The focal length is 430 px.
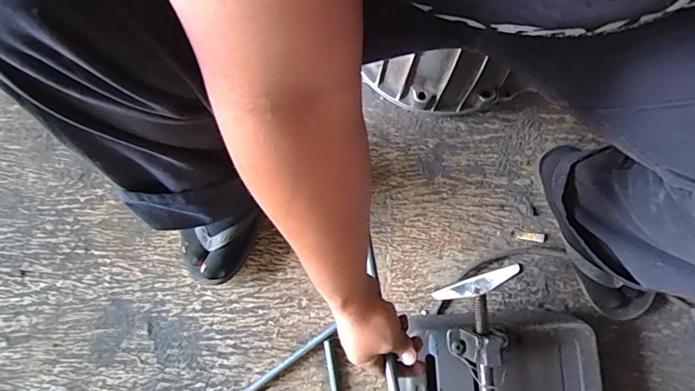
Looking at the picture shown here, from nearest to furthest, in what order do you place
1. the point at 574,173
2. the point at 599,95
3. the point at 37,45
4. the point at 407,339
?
the point at 37,45
the point at 599,95
the point at 407,339
the point at 574,173

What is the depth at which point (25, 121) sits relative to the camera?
651 millimetres

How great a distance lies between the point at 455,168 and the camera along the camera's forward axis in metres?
0.655

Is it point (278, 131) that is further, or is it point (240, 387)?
point (240, 387)

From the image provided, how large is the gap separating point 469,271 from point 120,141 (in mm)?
492

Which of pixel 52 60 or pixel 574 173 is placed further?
pixel 574 173

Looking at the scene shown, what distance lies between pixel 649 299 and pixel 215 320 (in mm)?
616

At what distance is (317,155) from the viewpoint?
27.2cm

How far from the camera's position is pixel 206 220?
46.8 cm

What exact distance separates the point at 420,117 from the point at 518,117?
15.4 cm

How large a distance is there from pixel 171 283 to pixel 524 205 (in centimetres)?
53.9

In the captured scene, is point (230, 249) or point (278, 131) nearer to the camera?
point (278, 131)

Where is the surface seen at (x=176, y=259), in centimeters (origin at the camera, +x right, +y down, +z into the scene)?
(-25.3, 9.5, 62.9)

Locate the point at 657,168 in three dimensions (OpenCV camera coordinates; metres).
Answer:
(0.247, -0.022, 0.340)

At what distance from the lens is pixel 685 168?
0.315 meters

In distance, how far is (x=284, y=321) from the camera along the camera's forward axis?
24.33 inches

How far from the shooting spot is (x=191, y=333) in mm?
614

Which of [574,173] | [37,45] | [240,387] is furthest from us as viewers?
[240,387]

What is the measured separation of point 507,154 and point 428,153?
12.3 cm

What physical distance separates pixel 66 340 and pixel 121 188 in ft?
1.154

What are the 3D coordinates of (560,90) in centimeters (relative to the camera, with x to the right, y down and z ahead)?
(19.9, -9.8, 39.9)

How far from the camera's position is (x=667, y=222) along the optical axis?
38.1 cm

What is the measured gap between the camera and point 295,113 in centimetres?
24.9
